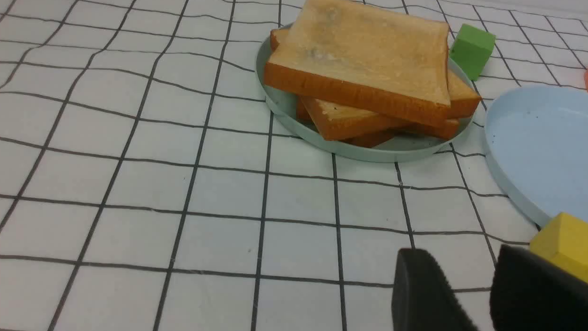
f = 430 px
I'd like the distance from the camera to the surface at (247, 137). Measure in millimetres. Approx. 311 millimetres.
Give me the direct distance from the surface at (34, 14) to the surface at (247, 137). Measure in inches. Approx. 9.0 inches.
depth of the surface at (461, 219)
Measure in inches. Approx. 11.3 inches.
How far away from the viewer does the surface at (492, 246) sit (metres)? Approx. 0.275 metres.
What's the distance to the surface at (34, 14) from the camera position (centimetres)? Approx. 37.5 centimetres.
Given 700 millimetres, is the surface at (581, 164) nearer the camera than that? Yes.
